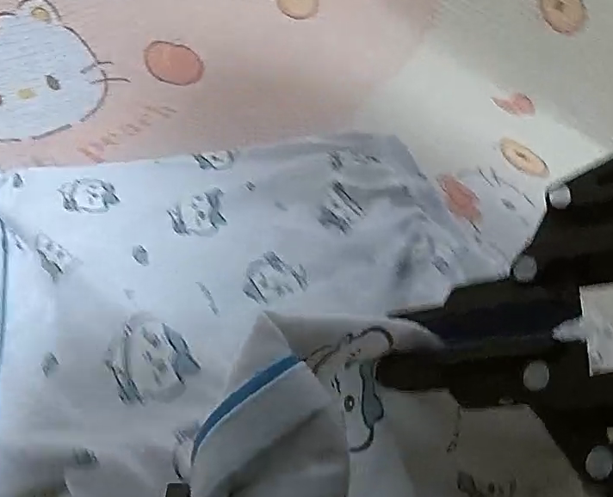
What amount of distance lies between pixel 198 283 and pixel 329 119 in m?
0.249

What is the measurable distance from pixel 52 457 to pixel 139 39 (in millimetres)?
431

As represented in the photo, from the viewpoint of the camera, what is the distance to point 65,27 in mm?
427

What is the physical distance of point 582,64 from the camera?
0.527 m

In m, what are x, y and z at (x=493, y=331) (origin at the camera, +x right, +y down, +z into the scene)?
(0.048, 0.019, 0.128)

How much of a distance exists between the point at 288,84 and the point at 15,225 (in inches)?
12.49

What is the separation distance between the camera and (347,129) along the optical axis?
18.57 inches

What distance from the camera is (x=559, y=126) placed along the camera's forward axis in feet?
1.881

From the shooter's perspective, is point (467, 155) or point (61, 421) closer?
point (61, 421)

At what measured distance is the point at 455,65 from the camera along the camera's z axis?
61.5 cm

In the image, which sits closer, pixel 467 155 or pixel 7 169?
pixel 7 169

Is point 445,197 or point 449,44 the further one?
point 449,44

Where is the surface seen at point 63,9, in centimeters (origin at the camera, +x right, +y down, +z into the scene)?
(-21.1, -23.6, 42.4)

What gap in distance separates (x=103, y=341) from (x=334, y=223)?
0.171 m

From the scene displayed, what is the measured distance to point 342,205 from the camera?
0.365 meters

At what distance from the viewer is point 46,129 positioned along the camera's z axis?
383mm

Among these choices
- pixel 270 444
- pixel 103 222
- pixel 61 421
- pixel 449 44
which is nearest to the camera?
pixel 270 444

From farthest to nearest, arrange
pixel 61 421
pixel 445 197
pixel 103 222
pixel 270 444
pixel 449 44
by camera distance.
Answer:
1. pixel 449 44
2. pixel 445 197
3. pixel 103 222
4. pixel 61 421
5. pixel 270 444

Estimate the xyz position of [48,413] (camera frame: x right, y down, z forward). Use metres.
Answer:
(-0.114, 0.071, 0.207)

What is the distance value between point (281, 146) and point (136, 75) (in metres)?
0.178

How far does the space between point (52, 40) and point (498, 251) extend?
407mm

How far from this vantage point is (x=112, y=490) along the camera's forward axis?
180mm

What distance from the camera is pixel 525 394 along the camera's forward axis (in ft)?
0.366
